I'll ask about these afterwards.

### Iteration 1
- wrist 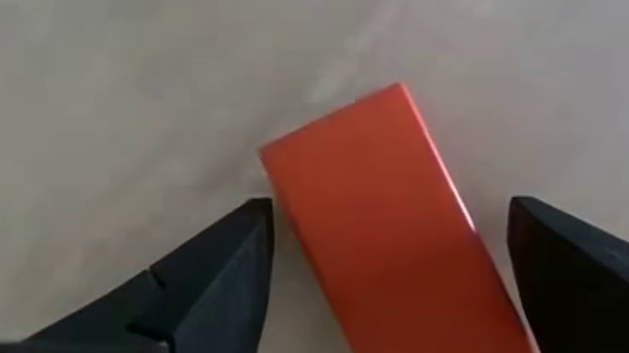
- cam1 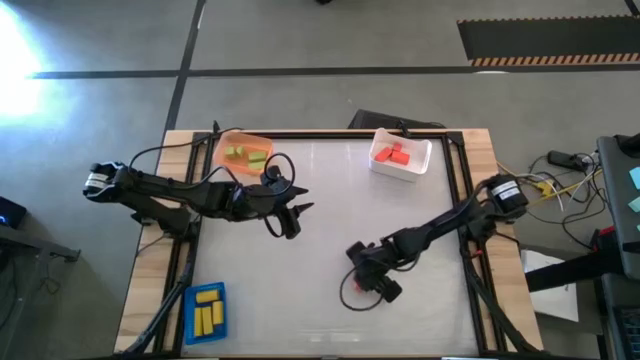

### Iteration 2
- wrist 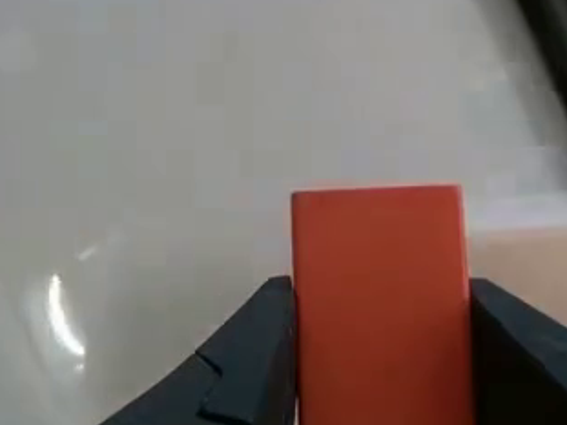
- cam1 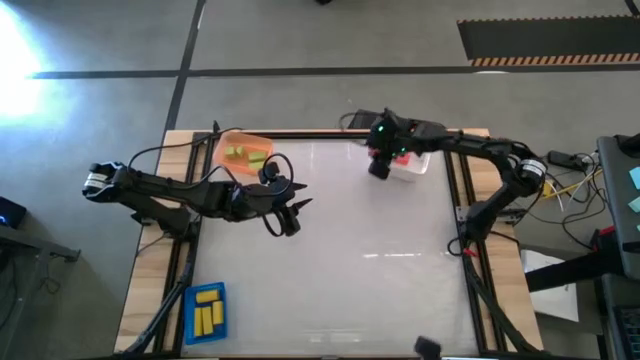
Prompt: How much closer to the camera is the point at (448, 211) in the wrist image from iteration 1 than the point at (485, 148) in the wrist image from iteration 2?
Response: 5.1 in

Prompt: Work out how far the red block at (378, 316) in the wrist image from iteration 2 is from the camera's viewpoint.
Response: Approximately 3.5 in

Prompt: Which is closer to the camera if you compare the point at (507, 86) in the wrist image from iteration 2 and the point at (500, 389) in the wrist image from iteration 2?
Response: The point at (500, 389) in the wrist image from iteration 2

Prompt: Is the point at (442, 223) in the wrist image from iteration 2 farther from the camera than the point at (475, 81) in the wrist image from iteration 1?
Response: No

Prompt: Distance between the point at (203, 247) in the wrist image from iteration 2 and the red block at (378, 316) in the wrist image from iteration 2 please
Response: Approximately 5.0 in

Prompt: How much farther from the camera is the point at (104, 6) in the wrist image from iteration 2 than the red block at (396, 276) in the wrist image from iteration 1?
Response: 4.7 in

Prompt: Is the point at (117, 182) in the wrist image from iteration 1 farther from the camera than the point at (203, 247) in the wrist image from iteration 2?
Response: No

